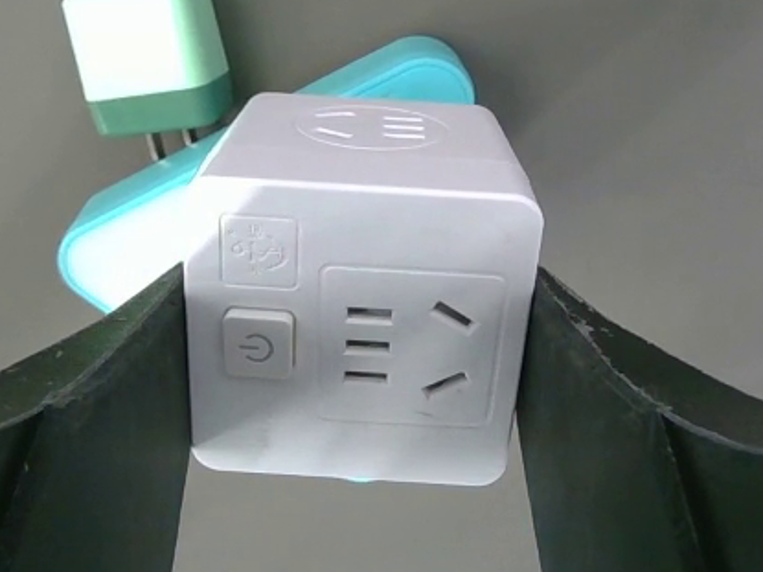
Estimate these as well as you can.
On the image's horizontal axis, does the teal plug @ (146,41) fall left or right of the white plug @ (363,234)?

left

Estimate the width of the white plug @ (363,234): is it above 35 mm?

yep

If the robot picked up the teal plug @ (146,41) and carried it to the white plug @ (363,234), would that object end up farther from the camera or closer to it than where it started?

closer

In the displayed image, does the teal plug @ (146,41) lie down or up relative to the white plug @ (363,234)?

up

